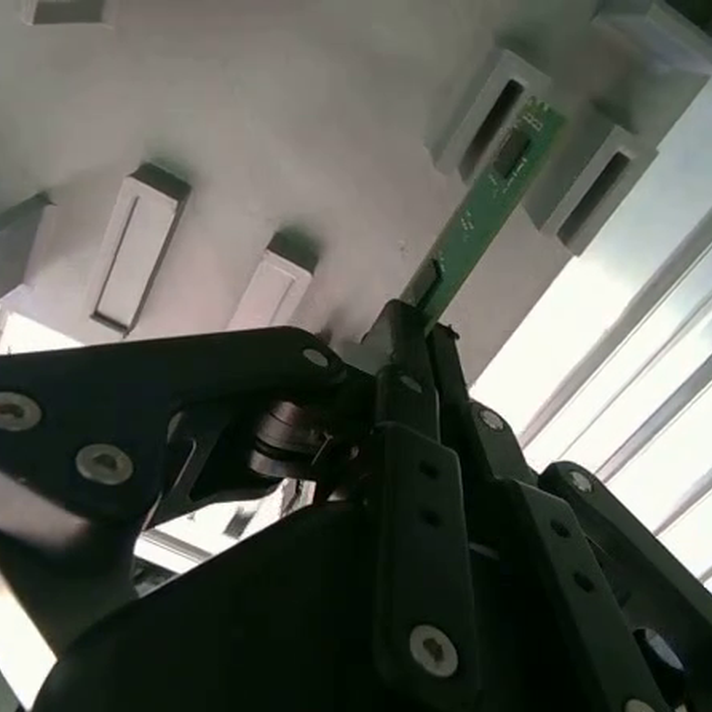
What is the depth value of the green board? Answer in cm. No need to be exact. Format: JSON
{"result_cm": 16}

Sanity check: how long is the green board really? Answer in cm. No need to be exact. Format: JSON
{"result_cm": 6}

